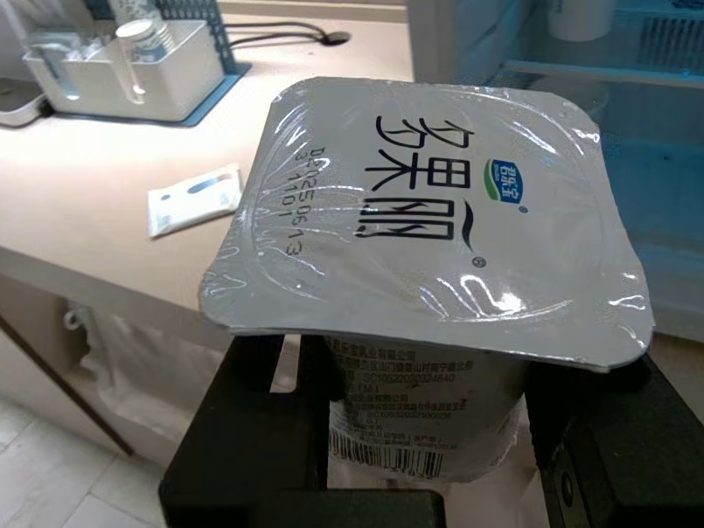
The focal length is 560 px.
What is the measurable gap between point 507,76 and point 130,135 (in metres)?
0.635

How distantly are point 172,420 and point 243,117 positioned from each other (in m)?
0.602

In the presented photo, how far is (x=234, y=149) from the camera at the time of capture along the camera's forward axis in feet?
2.655

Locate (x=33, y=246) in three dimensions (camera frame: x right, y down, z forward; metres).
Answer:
(-0.409, -0.022, 0.733)

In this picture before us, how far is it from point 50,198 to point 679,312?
78.9cm

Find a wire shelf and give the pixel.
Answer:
[686, 79]

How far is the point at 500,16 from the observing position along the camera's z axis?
0.428 metres

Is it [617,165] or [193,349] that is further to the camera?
[193,349]

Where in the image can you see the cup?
[422, 223]

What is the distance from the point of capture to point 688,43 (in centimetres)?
48.7

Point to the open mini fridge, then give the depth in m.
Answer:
[686, 197], 0.523 m

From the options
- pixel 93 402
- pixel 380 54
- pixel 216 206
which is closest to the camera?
pixel 216 206

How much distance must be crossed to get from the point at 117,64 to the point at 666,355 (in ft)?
2.725

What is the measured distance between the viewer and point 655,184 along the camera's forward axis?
540mm

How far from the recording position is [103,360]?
118.1cm

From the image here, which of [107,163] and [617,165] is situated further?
[107,163]

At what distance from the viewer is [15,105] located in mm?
973

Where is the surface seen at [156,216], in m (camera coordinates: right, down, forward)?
(-0.250, -0.061, 0.725)

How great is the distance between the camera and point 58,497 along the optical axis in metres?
1.488

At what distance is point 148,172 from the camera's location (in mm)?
808
